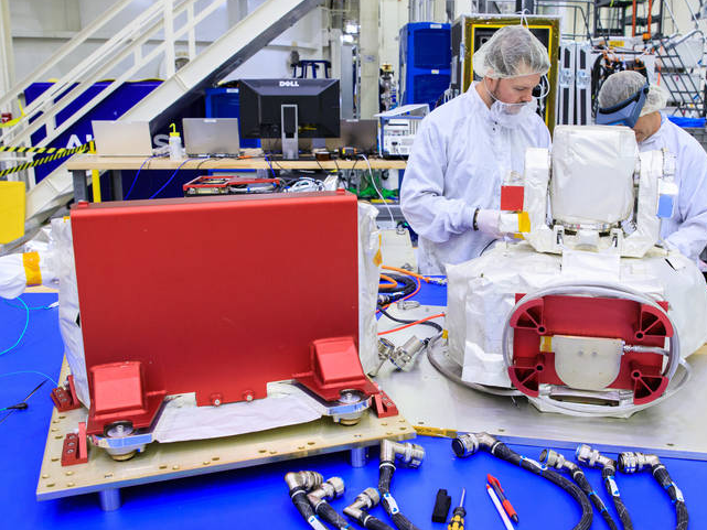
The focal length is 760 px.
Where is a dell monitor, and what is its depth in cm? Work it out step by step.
Position in the image: (289, 109)
Opposite edges: (239, 108), (339, 110)
Size in pixels = √((339 - 239)² + (110 - 108)²) = 100 px
Actual size ≈ 50.2 cm
Distance from the camera = focal length × actual size / size in pixels = 760 × 50.2 / 100 = 381.5 cm
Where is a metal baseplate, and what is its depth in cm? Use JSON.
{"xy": [691, 422], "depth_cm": 157.4}
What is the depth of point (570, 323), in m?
1.509
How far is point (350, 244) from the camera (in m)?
1.522
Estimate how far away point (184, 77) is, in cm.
486.8
